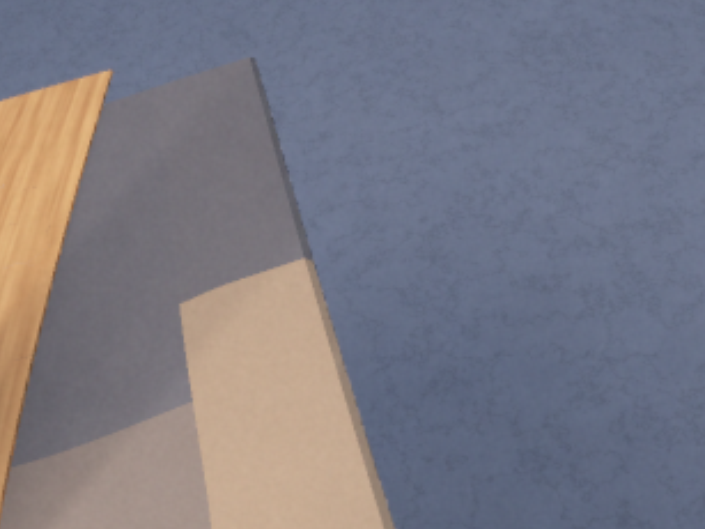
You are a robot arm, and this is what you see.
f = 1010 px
lens-to-point at (345,162) distance: 1.88 metres
nearest to cam (the point at (616,445)|the point at (269,47)): the point at (616,445)
viewer distance to the point at (428,355): 1.45 metres
the point at (699,162) depth from viewpoint: 1.67 metres
the point at (549,26) camera distance: 2.13 metres
the point at (616,445) ↔ the point at (428,355) distance: 0.32 metres
